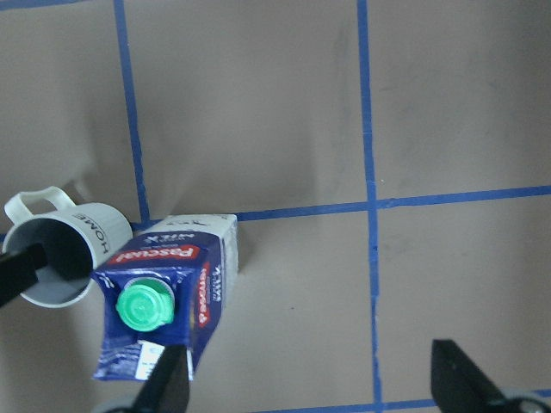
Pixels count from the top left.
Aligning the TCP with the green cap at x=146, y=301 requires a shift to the left.
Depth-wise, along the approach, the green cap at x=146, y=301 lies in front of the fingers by 0.080 metres.
